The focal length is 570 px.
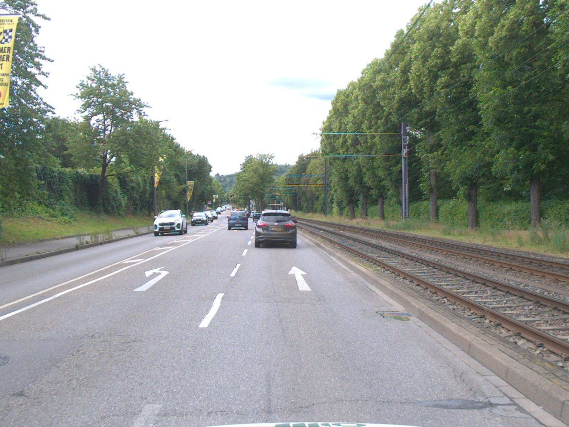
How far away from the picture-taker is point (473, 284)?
44.1 feet

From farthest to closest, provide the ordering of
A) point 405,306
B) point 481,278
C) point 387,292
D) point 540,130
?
point 540,130 → point 481,278 → point 387,292 → point 405,306

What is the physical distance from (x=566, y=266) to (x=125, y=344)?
1396cm

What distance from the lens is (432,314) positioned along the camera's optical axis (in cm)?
798

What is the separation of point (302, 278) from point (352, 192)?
61.4 meters

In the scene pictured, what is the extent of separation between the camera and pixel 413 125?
43.4m

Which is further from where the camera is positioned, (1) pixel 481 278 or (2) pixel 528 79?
(2) pixel 528 79

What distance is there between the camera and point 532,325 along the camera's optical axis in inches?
302

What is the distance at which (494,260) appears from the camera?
1793 centimetres

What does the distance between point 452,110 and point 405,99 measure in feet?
27.8

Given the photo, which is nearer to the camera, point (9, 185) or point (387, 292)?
point (387, 292)

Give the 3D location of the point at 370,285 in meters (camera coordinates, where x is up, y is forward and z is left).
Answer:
(-1.44, 11.95, -1.78)

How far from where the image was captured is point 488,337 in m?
6.41

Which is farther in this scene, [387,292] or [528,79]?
[528,79]

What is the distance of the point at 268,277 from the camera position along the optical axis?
13375mm

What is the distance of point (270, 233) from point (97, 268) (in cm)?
862

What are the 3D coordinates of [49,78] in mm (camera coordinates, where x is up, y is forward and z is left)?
(6040, 27108, 11060)

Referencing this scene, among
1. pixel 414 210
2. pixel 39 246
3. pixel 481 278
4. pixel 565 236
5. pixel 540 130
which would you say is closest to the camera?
pixel 481 278

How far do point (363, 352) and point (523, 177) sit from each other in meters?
23.3

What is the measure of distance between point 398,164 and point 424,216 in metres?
6.33

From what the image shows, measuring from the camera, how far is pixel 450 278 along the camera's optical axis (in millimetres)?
14775

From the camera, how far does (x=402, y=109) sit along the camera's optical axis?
4262 cm

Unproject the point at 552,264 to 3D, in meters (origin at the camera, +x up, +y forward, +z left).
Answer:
(-1.44, 17.10, -8.00)
